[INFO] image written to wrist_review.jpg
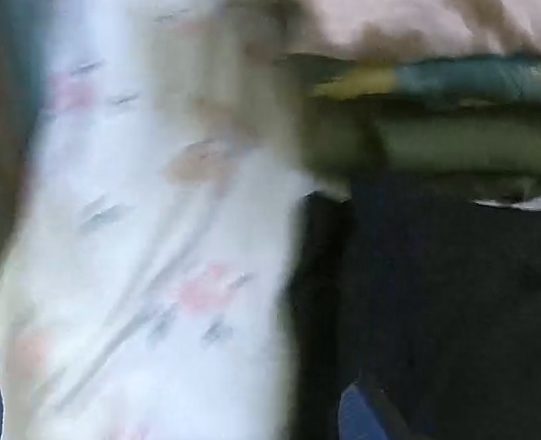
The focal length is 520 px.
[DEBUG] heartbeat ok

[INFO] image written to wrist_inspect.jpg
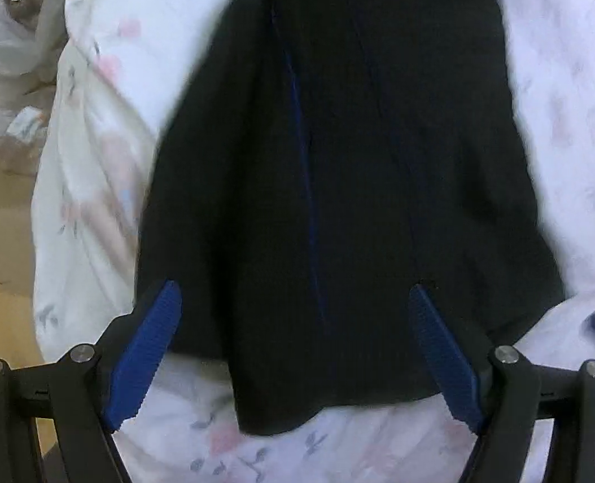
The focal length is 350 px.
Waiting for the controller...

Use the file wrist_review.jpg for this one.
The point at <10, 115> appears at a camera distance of 25.0 centimetres.
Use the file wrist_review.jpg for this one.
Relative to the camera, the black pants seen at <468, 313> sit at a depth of 27.4 centimetres.
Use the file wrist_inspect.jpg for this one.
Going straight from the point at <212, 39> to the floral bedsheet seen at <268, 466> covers 25.2 centimetres.
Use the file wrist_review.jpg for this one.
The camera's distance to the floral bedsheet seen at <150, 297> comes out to 23.0 centimetres.
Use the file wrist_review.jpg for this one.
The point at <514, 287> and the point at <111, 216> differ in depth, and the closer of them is the point at <111, 216>.
